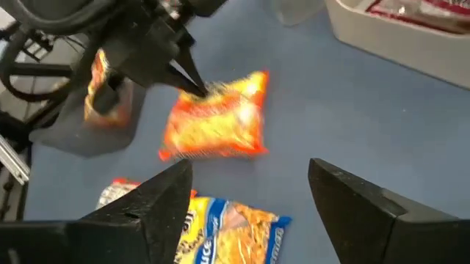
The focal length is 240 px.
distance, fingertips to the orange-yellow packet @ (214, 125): 0.175 meters
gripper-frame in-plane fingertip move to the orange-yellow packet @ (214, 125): 0.033 meters to the left, 0.036 meters down
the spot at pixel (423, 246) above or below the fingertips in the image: below
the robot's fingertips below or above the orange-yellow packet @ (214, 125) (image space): below
